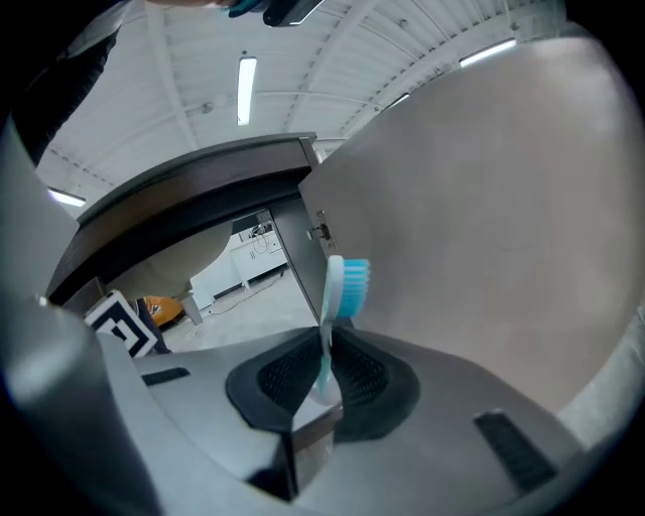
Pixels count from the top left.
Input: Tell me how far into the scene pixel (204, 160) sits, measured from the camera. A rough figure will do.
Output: approx. 6 inches
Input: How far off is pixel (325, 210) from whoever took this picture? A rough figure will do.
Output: approx. 9 inches
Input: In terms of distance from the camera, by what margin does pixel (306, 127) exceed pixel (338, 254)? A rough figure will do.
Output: approx. 107 inches
